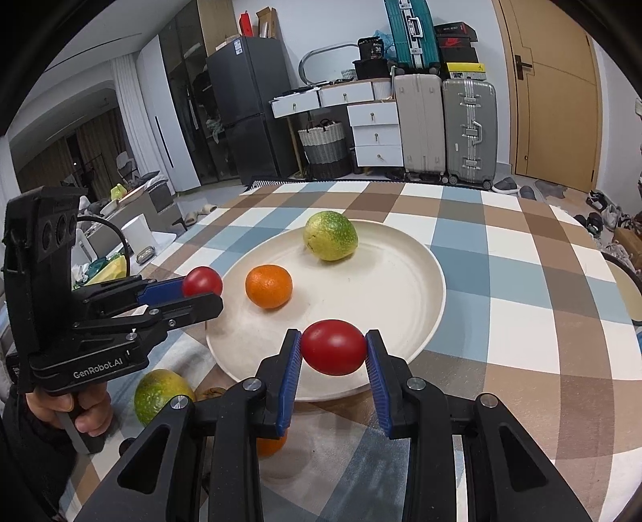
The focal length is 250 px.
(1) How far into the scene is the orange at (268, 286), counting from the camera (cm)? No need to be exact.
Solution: 20 centimeters, roughly.
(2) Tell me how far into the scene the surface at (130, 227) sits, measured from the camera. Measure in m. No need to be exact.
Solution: Its depth is about 0.55 meters.
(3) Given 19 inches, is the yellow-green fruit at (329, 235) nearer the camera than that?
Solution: Yep
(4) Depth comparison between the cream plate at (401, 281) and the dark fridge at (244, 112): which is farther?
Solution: The dark fridge is the farther one.
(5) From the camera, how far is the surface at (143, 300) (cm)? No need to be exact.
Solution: About 15 centimeters from the camera.
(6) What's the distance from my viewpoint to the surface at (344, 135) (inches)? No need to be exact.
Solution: Roughly 66 inches from the viewpoint.
